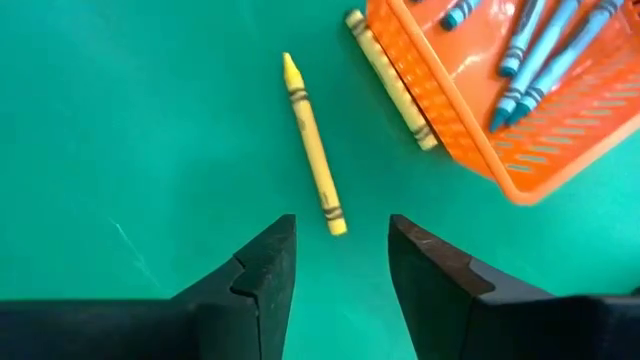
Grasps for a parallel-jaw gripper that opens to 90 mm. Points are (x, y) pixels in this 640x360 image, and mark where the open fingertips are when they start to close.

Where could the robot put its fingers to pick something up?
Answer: [[283, 153], [341, 136]]

